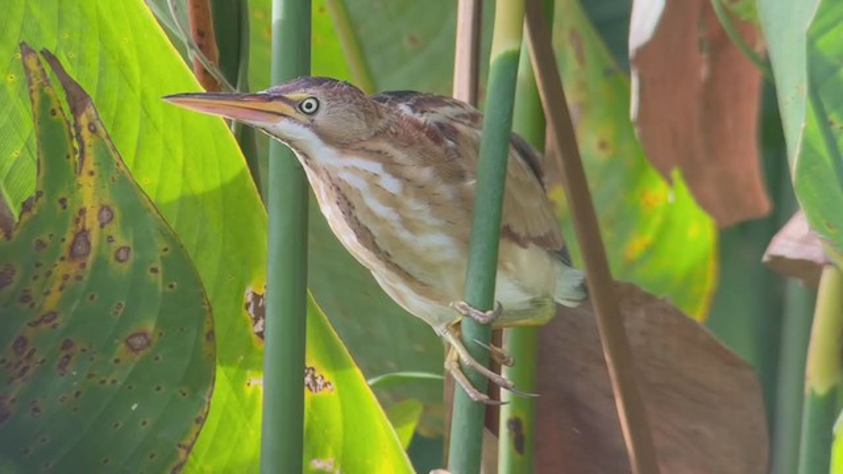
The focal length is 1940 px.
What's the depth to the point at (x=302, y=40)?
77.7cm
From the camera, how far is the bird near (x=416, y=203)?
89.6cm
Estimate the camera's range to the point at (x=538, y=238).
93.8cm
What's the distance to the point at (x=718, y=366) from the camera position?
102.6cm
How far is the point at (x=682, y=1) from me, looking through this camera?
103.2cm
